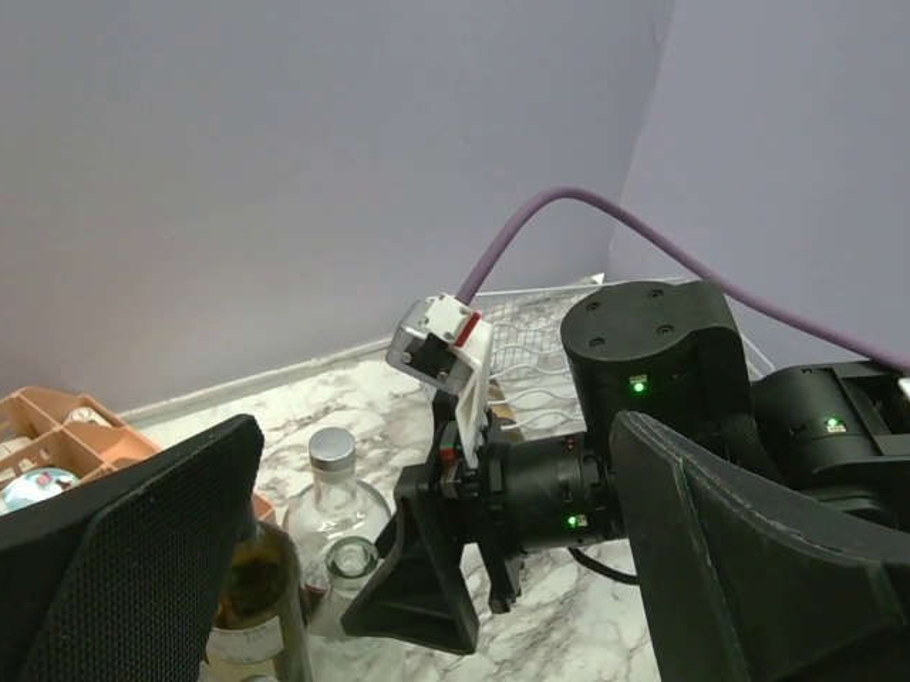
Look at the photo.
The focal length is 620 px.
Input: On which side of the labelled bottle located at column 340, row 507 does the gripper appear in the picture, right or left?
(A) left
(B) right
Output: (B)
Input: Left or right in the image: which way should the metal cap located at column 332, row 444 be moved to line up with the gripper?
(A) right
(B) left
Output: (A)
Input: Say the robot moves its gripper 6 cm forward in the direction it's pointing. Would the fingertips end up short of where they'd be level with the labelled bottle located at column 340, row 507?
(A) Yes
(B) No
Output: (A)
